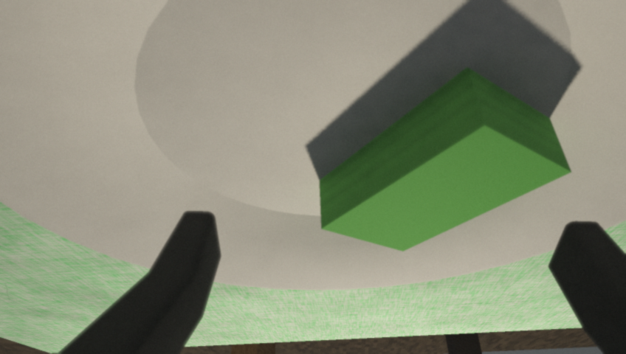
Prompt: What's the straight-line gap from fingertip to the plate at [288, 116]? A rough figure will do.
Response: Around 2 inches, I'd say.

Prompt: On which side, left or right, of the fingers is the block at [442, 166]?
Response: I'm going with right.

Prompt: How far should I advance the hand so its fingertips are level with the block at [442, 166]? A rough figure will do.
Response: I'd say 1 inch.

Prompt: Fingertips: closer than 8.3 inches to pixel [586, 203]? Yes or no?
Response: Yes

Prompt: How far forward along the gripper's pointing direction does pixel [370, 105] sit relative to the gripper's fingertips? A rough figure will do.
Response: Roughly 2 inches ahead of the tips.

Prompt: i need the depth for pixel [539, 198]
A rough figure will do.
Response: 7 inches, roughly.

